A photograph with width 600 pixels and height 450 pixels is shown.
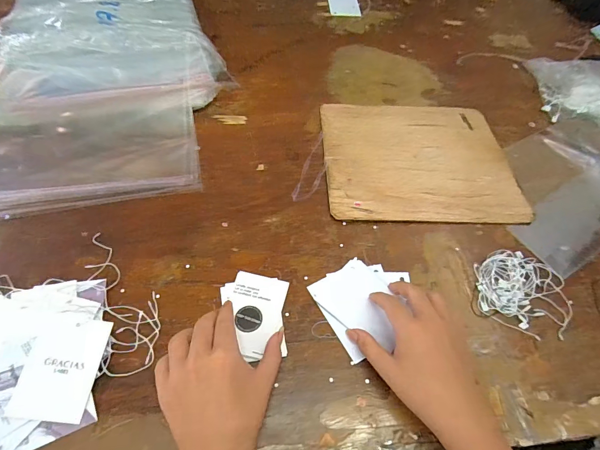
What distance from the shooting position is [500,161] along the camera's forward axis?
53.8 centimetres

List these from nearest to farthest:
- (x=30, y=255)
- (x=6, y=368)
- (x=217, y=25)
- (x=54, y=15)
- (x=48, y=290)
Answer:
(x=6, y=368)
(x=48, y=290)
(x=30, y=255)
(x=54, y=15)
(x=217, y=25)

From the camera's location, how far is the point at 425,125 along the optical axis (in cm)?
58.1

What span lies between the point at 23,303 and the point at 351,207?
39.0 cm

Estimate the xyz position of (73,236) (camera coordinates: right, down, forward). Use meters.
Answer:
(-0.283, 0.015, 0.440)

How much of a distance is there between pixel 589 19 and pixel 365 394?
107.7cm

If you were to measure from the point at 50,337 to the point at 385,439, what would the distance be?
336mm

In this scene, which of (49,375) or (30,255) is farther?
(30,255)

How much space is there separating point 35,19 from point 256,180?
1.590 ft

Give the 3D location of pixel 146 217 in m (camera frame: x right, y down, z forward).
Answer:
(-0.202, -0.010, 0.461)

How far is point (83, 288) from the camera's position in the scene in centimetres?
39.0

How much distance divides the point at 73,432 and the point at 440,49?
872 mm

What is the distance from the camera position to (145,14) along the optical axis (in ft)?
2.170

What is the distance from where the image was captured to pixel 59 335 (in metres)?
0.340

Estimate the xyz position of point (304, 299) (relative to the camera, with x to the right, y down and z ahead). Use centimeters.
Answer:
(0.6, 8.6, 40.1)

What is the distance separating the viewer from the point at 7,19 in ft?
2.033

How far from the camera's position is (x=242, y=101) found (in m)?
0.599

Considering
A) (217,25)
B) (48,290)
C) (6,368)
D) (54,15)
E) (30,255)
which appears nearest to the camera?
(6,368)

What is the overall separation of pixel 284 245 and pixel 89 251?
23.9 centimetres

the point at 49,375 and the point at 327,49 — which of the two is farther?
the point at 327,49

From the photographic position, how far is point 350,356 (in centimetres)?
36.4

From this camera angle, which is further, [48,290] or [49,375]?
[48,290]

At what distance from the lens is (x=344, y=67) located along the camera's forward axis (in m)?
0.677
